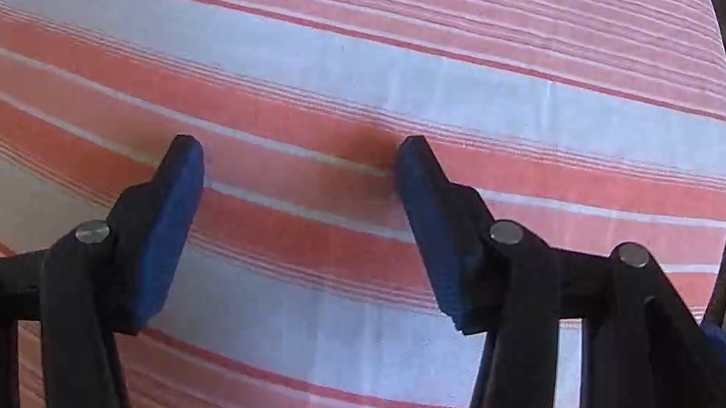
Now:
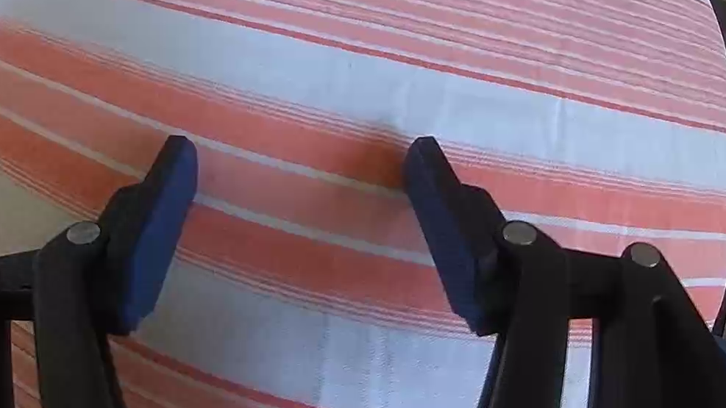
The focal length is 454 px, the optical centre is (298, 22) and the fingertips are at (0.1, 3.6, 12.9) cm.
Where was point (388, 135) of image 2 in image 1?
[381, 118]
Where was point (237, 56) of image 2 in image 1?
[234, 41]
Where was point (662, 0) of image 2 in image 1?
out of view
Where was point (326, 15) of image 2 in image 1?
[320, 0]
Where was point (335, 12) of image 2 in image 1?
out of view
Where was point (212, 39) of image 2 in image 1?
[210, 24]
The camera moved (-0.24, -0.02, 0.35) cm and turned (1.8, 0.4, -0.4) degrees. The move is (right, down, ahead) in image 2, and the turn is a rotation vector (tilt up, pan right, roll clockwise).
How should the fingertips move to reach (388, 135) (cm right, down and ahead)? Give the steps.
In image 1: (381, 118)
Lens distortion: too large to triangulate
Estimated depth ≈ 12.0 cm
Right of the camera ≈ 2.5 cm
Down from the camera ≈ 3.1 cm
From the fingertips = (right, down, depth) - fingertips = (2.5, 3.1, 12.0) - (0.1, 3.6, 12.9) = (2.4, -0.5, -0.9) cm
Between the fingers? maybe
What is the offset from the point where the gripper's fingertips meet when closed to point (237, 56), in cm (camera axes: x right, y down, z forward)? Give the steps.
In image 1: (234, 41)
Lens distortion: small
Without the rotation = (234, 41) rotated by (-1.8, -0.4, 0.4) degrees = (230, 55)
Disparity in x = 230 - 237 = -7 px, too small to triangulate
Estimated depth ≈ 13.8 cm
Right of the camera = (x - centre x) * depth / focal length = (237 - 298) * 13.8 / 454 = -1.9 cm
Down from the camera = (y - centre y) * depth / focal length = (56 - 22) * 13.8 / 454 = 1.0 cm
From the fingertips = (right, down, depth) - fingertips = (-1.9, 1.0, 13.8) - (0.1, 3.6, 12.9) = (-2.0, -2.6, 0.9) cm
Between the fingers? no
